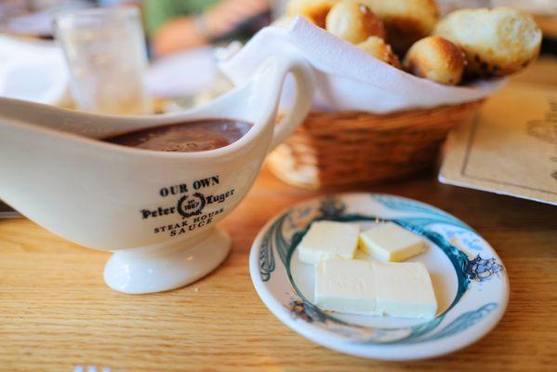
Need the bread roll located at 493,39's length. [centimeters] Just the number.
=> 8.1
Give me the longest visible dimension of the pat of butter located at 375,288. [centimeters] Just the number.
=> 7.2
the clear glass tumbler, width
[centimeters] Just the number.
=> 8.8
